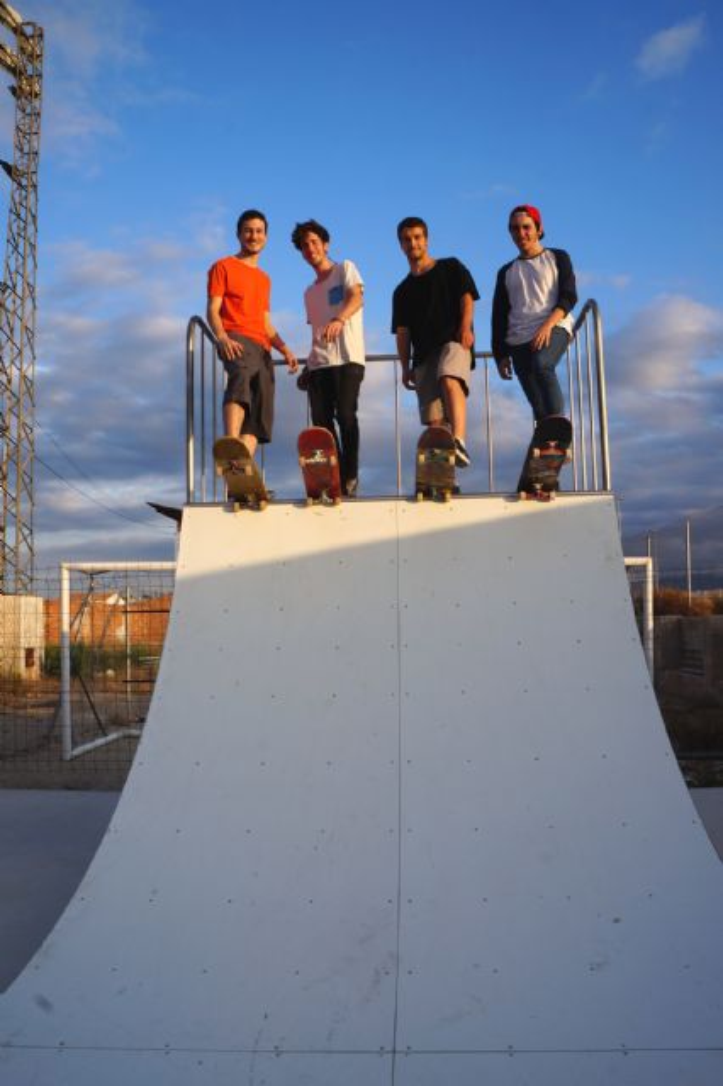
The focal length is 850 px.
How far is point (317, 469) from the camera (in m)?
3.879
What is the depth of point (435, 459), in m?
3.801
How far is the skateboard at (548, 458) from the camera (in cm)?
376.2
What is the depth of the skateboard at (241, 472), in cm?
385.0
